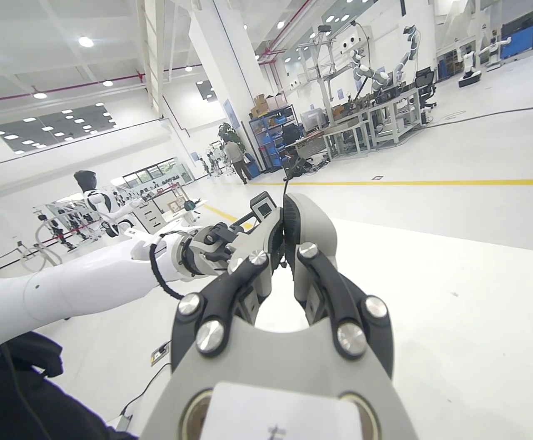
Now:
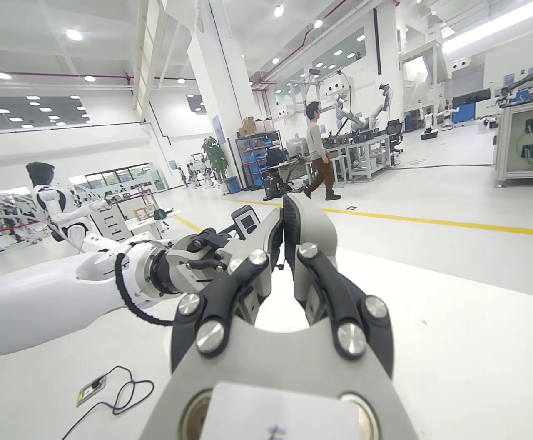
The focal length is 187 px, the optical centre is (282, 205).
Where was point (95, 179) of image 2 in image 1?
[131, 179]
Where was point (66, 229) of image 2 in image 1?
[116, 226]
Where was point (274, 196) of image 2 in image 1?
[294, 175]
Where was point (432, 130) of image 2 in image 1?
[473, 73]
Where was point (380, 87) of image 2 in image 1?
[405, 31]
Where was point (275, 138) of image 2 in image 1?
[289, 113]
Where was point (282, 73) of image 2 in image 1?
[290, 37]
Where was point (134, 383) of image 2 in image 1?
hidden
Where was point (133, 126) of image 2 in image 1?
[154, 123]
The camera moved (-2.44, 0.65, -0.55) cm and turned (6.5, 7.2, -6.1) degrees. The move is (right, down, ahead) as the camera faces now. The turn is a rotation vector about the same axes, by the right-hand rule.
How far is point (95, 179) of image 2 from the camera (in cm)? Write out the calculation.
In image 1: (131, 179)
Lens distortion: small
Without the rotation = (131, 179) rotated by (-6.5, -7.2, 6.1) degrees = (93, 180)
Parallax in x = 93 − 95 = -2 px, too small to triangulate
Estimated depth ≈ 611.6 cm
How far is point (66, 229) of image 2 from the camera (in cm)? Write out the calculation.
In image 1: (116, 226)
Lens distortion: small
Without the rotation = (116, 226) rotated by (-6.5, -7.2, 6.1) degrees = (62, 230)
Parallax in x = 62 − 66 = -4 px, too small to triangulate
Estimated depth ≈ 199.9 cm
